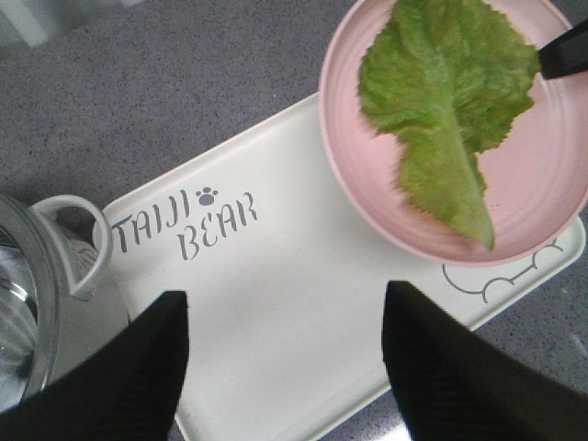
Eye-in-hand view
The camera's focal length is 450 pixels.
hmm, the pot... left of my hand or right? Answer: Left
Fingertips to the lettuce leaf, what's the distance, in inches? Round it. Answer: Approximately 10in
Does the tray lie closer than 5.1in to the tips of the claw? Answer yes or no. Answer: No
Estimate the camera's range to the pot. Measure in inches. Round it. Answer: Approximately 11in
